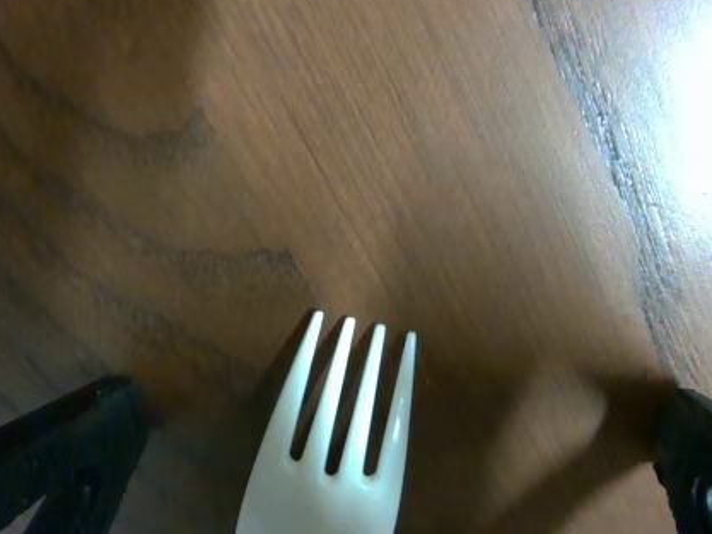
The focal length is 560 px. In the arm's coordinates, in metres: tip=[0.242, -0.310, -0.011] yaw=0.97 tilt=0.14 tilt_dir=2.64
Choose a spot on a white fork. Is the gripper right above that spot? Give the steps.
White fork: at (308, 500)
Going straight down, the gripper lands at: (395, 427)
Gap right in the image ≈ -0.014 m
Gap up in the image ≈ -0.011 m
Image right, in the arm's axes = (cos(yaw), sin(yaw)) = (cos(0.97), sin(0.97)) = (0.565, 0.825)
Image up, in the arm's axes = (-sin(yaw), cos(yaw)) = (-0.825, 0.565)
Move = gap right * image right + gap up * image up = -0.014 * (0.565, 0.825) + (-0.011) * (-0.825, 0.565) = (0.001, -0.018) m
Goal = tip + move = (0.242, -0.310) + (0.001, -0.018) = (0.243, -0.328) m
Length of the move = sqrt(0.001^2 + (-0.018)^2) = 0.018 m
Lined up (within 0.02 m)? 0.018 < 0.02, so yes
